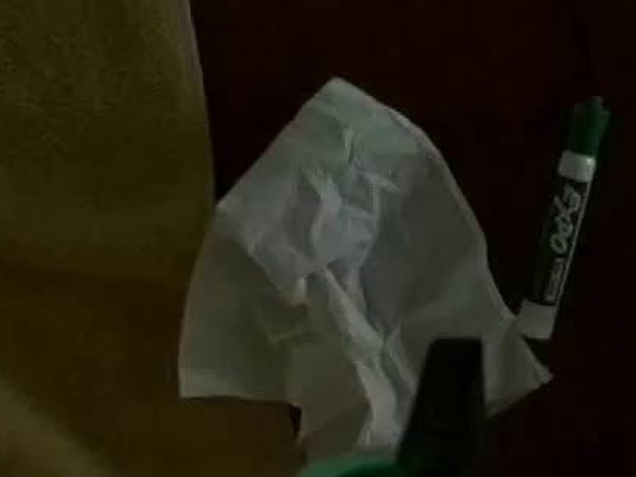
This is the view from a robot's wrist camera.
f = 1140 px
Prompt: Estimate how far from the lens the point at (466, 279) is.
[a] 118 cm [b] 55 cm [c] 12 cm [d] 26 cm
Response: b

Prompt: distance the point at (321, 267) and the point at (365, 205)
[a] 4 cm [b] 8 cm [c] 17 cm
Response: a

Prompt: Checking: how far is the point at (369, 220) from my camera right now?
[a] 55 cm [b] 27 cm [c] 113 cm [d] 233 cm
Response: a

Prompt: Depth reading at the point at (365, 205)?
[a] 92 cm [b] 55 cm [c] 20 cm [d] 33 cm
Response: b

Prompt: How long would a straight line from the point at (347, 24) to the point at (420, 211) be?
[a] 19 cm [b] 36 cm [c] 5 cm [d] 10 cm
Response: d

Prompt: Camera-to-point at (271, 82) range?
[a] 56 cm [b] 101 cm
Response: a

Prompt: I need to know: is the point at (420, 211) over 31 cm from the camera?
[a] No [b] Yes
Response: b

